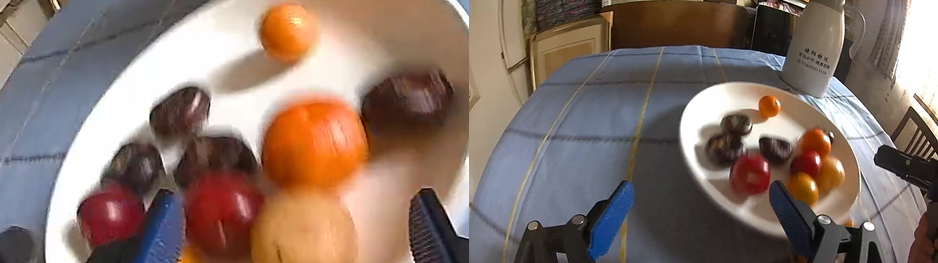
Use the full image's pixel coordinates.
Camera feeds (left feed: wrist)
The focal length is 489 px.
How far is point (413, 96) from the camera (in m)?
0.204
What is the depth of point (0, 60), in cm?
133.8
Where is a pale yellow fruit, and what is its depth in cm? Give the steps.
Pixel: (305, 243)
Endpoints: (251, 246), (359, 246)
Apparent size = 359 - 251 = 108 px
Actual size ≈ 4.1 cm
Depth = focal length × actual size / apparent size = 489 × 4.1 / 108 = 18.6 cm
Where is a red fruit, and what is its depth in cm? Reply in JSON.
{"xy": [222, 214], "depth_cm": 19.6}
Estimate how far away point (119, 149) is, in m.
0.285
